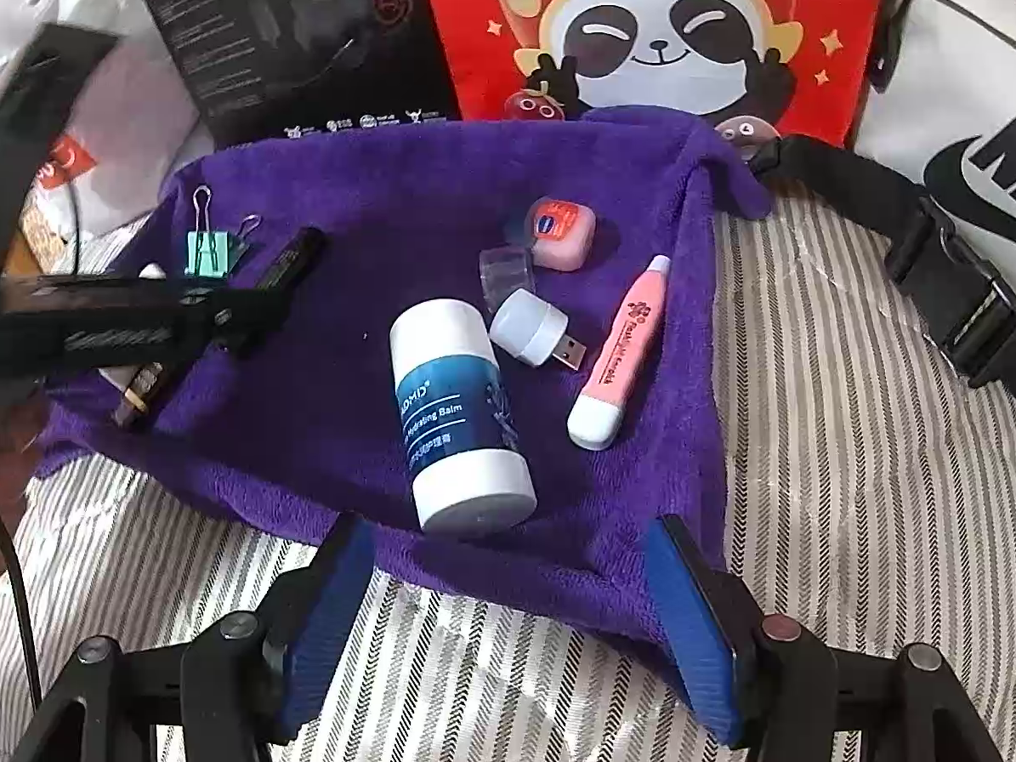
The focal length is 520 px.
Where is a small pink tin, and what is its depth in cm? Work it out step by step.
Pixel: (562, 228)
Edge pixels: (530, 235), (593, 235)
Size in pixels = 593 - 530 = 63 px
Physical size: about 2.6 cm
Depth = focal length * physical size / size in pixels = 520 * 2.6 / 63 = 21.5 cm
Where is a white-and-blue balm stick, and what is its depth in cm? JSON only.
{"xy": [456, 407], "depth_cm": 15.4}
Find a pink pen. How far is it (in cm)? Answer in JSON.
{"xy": [617, 348], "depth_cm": 18.3}
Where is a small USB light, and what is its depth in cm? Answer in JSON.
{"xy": [532, 326], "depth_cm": 18.3}
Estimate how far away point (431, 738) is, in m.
0.137
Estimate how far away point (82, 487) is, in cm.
21.4
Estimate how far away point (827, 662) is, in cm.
5.8
